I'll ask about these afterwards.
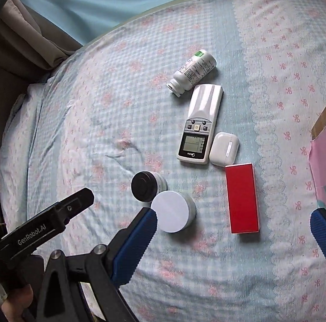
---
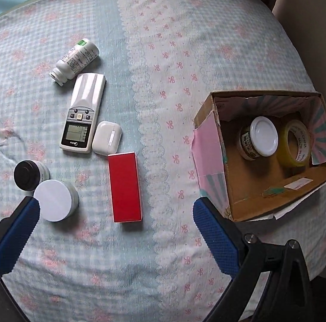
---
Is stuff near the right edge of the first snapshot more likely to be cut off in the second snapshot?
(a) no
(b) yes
(a)
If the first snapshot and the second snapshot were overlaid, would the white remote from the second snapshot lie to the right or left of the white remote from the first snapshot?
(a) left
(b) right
(a)
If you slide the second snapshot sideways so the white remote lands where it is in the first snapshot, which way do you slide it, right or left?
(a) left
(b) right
(b)
